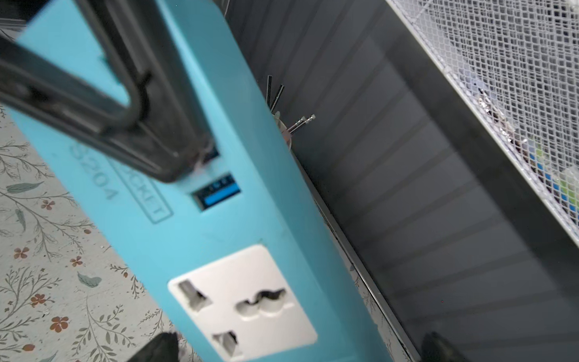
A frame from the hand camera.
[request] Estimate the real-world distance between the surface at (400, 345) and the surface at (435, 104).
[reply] 41.3 cm
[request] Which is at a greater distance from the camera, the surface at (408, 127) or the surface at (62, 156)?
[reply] the surface at (408, 127)
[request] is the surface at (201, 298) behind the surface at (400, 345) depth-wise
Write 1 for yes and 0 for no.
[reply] 0
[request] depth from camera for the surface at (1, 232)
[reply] 33.3 cm
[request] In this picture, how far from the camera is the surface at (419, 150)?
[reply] 42.3 cm
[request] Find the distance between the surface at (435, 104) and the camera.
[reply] 38.9 cm
